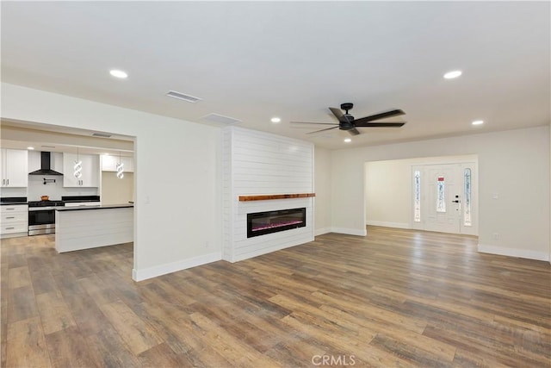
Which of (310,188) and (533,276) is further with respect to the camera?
(310,188)

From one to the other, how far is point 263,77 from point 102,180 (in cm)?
778

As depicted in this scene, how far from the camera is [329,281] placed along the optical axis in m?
3.96

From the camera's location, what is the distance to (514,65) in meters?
2.44

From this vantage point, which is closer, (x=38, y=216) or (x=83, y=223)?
(x=83, y=223)

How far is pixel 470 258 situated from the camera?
5.14 meters

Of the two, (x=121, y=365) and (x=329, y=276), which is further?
(x=329, y=276)

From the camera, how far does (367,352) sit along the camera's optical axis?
2277 millimetres

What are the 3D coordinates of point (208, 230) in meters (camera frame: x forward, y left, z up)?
(4.98, 1.28, -0.89)

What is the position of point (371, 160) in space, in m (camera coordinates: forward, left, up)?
(7.49, -2.77, 0.67)

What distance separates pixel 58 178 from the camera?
26.7ft

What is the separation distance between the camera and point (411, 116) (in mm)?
4270

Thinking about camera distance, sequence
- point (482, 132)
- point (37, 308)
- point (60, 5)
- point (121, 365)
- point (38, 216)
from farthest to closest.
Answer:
point (38, 216) > point (482, 132) > point (37, 308) > point (121, 365) > point (60, 5)

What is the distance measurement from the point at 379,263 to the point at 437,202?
186 inches

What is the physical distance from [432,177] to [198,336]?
8.38m

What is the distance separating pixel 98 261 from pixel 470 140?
819 centimetres

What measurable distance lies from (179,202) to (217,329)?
2.49 metres

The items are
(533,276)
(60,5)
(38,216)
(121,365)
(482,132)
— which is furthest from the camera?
(38,216)

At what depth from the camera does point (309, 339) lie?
2.46 m

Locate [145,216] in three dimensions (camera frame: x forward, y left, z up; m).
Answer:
(4.11, 2.06, -0.52)

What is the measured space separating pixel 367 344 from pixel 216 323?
151 centimetres

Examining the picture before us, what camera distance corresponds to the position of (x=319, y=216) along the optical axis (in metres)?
7.85

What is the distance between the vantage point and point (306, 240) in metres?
6.74
